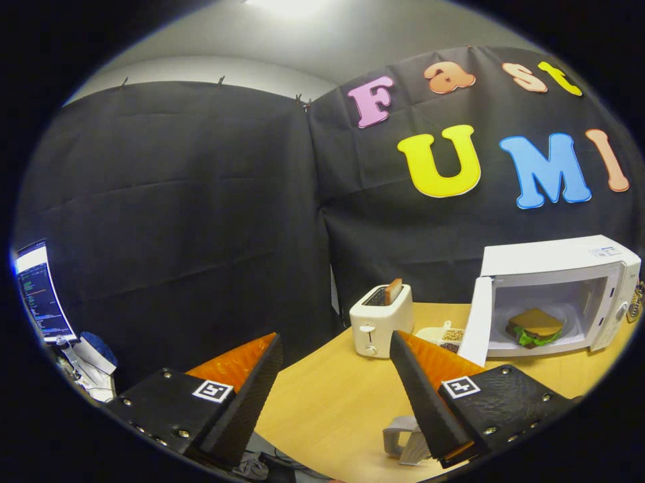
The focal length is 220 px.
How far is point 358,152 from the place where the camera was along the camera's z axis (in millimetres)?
968

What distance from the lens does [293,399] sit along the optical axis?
1.164 feet

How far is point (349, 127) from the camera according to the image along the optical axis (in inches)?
38.72

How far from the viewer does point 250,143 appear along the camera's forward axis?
0.847m

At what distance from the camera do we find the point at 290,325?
87.0cm

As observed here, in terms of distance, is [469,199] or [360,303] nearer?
[360,303]

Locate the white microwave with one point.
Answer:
[561, 294]

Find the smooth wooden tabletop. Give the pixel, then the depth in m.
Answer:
(330, 402), 0.333 m

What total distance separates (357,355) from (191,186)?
81.8 cm

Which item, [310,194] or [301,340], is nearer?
[301,340]

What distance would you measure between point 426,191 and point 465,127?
36.9 cm

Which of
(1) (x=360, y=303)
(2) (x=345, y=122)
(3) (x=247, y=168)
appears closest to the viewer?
(1) (x=360, y=303)

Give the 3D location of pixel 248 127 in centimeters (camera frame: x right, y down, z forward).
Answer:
(-34.5, -60.1, 84.5)

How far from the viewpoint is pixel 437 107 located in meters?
0.665

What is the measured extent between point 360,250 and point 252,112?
3.111 ft

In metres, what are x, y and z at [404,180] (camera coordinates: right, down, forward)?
(0.333, -0.295, 0.834)

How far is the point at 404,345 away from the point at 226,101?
46.31 inches

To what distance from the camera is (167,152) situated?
59.4cm

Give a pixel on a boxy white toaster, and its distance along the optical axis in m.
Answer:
(380, 320), 0.453 m

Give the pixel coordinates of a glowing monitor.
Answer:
(39, 292)

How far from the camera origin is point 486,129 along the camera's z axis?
21.43 inches
